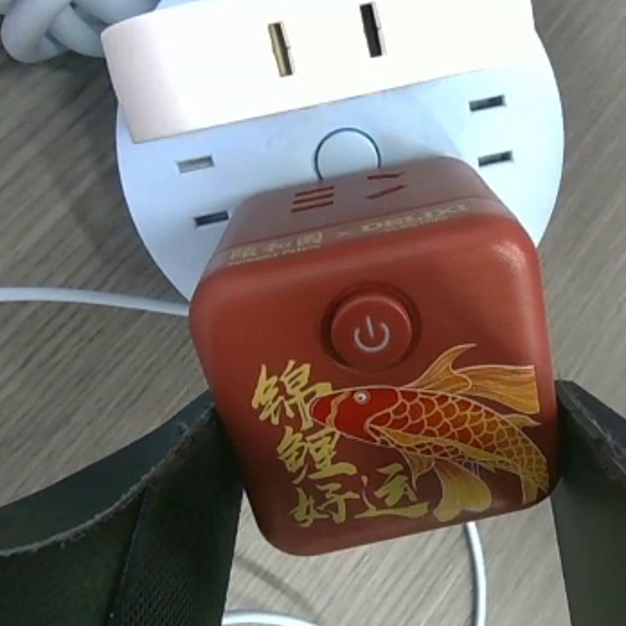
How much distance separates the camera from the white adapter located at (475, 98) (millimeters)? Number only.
153

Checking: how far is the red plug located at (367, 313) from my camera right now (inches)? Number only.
4.2

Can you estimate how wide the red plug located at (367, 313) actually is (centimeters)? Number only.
5.4

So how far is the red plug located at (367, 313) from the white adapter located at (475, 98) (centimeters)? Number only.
6.9

